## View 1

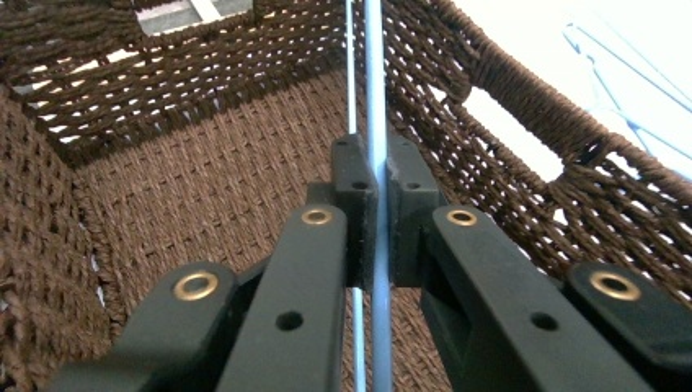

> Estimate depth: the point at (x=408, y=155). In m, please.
The range from the camera to the point at (x=408, y=155) is 0.104 m.
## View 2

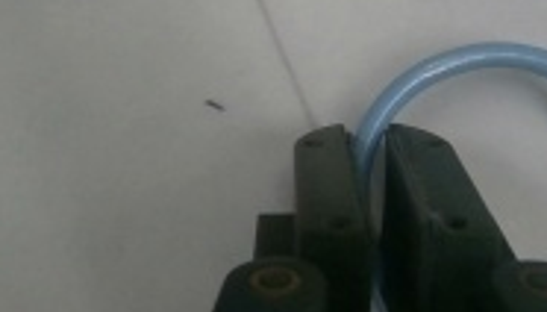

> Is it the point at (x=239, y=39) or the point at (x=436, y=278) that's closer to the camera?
Weighing the point at (x=239, y=39) against the point at (x=436, y=278) for camera distance, the nearer is the point at (x=436, y=278).
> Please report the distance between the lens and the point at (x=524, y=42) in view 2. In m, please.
The point at (x=524, y=42) in view 2 has a depth from the camera of 0.111 m.
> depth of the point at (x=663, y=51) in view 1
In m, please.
From the lens, the point at (x=663, y=51) in view 1 is about 0.430 m away.
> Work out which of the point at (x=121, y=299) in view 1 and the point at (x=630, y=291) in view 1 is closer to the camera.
Of the point at (x=121, y=299) in view 1 and the point at (x=630, y=291) in view 1, the camera is closer to the point at (x=630, y=291) in view 1.
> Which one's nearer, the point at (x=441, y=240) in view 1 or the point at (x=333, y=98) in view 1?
Of the point at (x=441, y=240) in view 1 and the point at (x=333, y=98) in view 1, the one in front from the camera's view is the point at (x=441, y=240) in view 1.
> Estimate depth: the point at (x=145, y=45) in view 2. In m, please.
Along the camera's viewing axis, the point at (x=145, y=45) in view 2 is 0.117 m out.
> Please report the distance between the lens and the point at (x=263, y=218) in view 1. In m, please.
The camera sees the point at (x=263, y=218) in view 1 at a depth of 0.251 m.
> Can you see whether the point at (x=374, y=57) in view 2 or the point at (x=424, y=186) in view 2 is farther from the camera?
Comparing the point at (x=424, y=186) in view 2 and the point at (x=374, y=57) in view 2, the more distant object is the point at (x=374, y=57) in view 2.
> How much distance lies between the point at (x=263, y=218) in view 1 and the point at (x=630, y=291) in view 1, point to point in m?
The 3D distance between the point at (x=263, y=218) in view 1 and the point at (x=630, y=291) in view 1 comes to 0.219 m.
